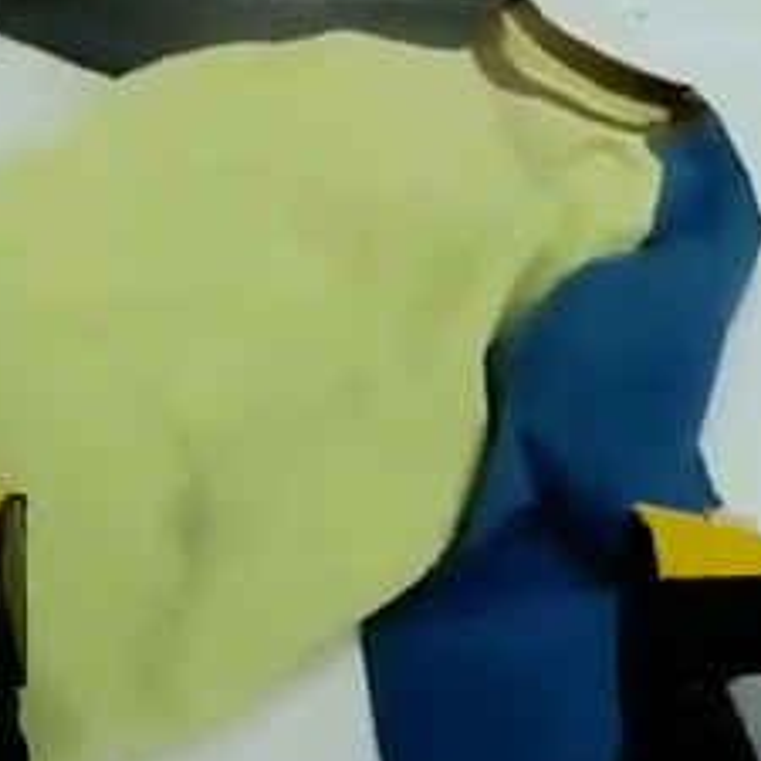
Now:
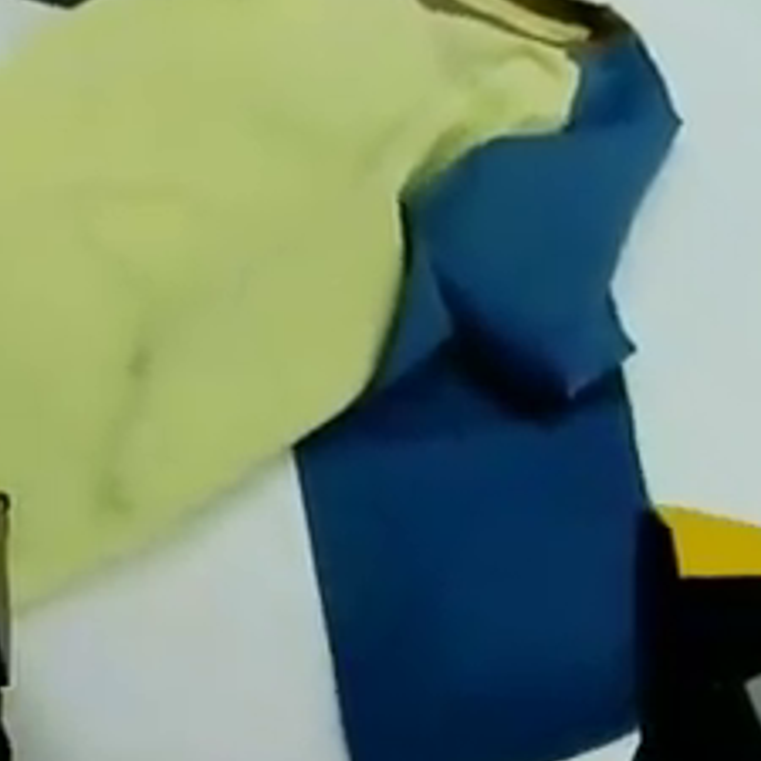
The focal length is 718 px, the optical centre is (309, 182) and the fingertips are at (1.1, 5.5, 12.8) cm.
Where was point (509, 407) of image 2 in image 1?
[592, 575]
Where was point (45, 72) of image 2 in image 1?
[90, 152]
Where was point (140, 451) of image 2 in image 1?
[192, 621]
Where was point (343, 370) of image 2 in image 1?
[416, 536]
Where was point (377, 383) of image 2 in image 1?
[452, 554]
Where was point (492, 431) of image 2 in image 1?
[574, 602]
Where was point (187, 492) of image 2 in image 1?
[244, 681]
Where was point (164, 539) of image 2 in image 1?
[216, 729]
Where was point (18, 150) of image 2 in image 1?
[59, 251]
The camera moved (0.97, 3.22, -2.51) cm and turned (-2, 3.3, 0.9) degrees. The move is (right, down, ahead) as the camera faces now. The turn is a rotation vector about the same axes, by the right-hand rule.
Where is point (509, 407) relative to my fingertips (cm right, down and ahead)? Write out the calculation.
Match in image 1: (592, 575)
Lens distortion: too large to triangulate
Depth by eye ≈ 19.6 cm
Right of the camera ≈ 5.8 cm
Down from the camera ≈ 6.5 cm
Offset = (right, down, depth) − fingertips = (5.8, 6.5, 19.6) − (1.1, 5.5, 12.8) = (4.7, 1.0, 6.8) cm
Between the fingers? no
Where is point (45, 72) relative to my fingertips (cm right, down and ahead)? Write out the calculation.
Match in image 1: (90, 152)
Lens distortion: too large to triangulate
Depth by eye ≈ 30.9 cm
Right of the camera ≈ -12.0 cm
Down from the camera ≈ -5.0 cm
Offset = (right, down, depth) − fingertips = (-12.0, -5.0, 30.9) − (1.1, 5.5, 12.8) = (-13.1, -10.5, 18.1) cm
Between the fingers? no
